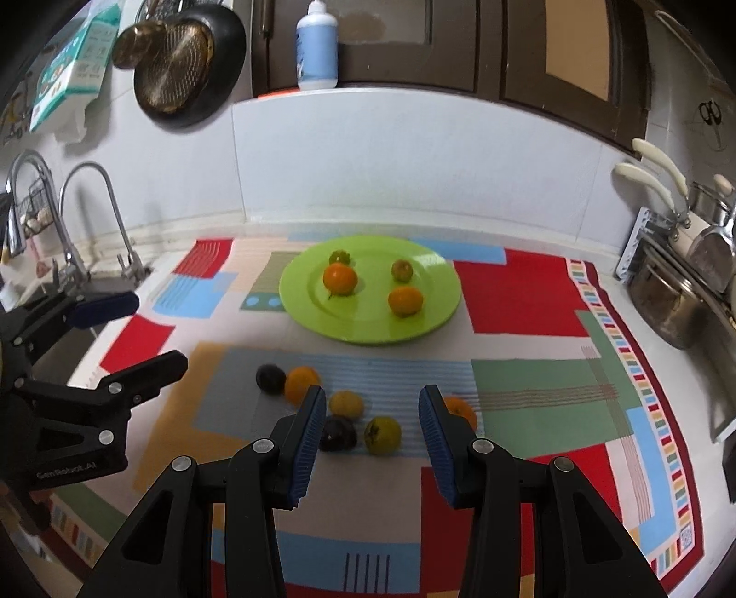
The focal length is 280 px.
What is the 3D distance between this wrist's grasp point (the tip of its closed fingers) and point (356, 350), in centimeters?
14.7

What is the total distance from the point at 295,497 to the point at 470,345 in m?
0.25

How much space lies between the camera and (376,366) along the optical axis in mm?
262

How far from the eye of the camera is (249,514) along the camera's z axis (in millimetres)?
49

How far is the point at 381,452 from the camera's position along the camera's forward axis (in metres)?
0.19

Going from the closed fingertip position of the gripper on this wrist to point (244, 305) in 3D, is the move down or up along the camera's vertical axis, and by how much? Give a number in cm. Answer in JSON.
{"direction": "up", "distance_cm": 5.0}

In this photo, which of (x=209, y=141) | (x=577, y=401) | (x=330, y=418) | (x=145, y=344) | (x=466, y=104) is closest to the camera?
(x=330, y=418)

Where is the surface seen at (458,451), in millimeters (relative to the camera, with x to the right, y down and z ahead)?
(26, 40, 75)

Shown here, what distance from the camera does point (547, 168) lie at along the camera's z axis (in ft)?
1.09

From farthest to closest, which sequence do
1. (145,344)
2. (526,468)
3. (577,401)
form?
(145,344) > (577,401) > (526,468)

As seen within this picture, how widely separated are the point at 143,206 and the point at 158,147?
0.443 feet

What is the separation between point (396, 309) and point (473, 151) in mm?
260

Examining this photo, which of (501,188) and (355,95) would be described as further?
(501,188)

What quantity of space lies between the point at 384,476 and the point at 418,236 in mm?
342

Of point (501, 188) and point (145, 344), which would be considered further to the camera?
point (501, 188)

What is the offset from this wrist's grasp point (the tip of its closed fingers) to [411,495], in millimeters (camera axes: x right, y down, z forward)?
(27, 91, 42)

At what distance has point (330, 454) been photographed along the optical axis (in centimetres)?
19.5

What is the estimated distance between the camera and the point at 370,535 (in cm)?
14.8

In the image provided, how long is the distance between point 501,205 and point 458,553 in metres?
0.44

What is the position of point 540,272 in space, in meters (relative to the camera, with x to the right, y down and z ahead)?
(0.266, -0.070, 0.388)

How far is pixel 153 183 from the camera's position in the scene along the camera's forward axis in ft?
1.21

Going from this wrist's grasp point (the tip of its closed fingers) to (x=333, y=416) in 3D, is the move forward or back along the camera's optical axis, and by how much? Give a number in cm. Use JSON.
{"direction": "forward", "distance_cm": 6.8}

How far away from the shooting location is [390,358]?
26.9cm

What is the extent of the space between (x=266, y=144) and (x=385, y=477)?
437 mm

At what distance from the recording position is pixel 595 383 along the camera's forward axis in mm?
238

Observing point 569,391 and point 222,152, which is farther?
point 222,152

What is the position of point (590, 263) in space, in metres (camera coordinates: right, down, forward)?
(0.399, -0.097, 0.397)
